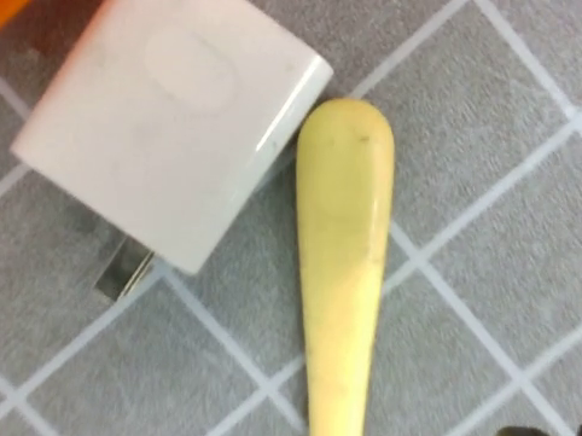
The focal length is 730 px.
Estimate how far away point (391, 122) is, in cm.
17.1
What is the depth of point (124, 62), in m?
0.143
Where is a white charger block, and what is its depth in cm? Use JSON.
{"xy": [176, 99], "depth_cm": 14.4}
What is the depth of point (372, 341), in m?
0.172
